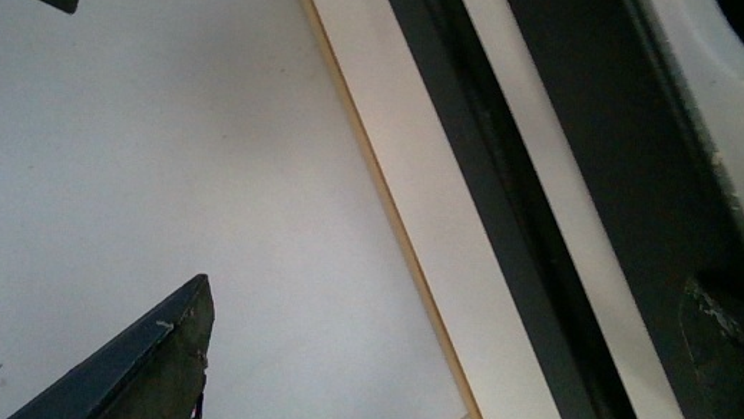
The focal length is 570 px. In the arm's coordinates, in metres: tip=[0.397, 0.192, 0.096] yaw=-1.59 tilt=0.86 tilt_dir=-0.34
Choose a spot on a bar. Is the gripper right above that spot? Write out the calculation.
Bar: at (476, 142)
Spot straight below the gripper: (280, 311)
Offset right in the image ≈ 0.002 m
Offset up in the image ≈ 0.023 m
Image right, in the arm's axes = (cos(yaw), sin(yaw)) = (cos(-1.59), sin(-1.59)) = (-0.019, -1.000)
Image up, in the arm's axes = (-sin(yaw), cos(yaw)) = (1.000, -0.019)
Move = offset right * image right + offset up * image up = 0.002 * (-0.019, -1.000) + 0.023 * (1.000, -0.019) = (0.023, -0.002) m
Target = tip + move = (0.397, 0.192) + (0.023, -0.002) = (0.420, 0.190) m
Length of the move = sqrt(0.023^2 + (-0.002)^2) = 0.023 m
Lined up (within 0.02 m)? 0.023 >= 0.02, so no
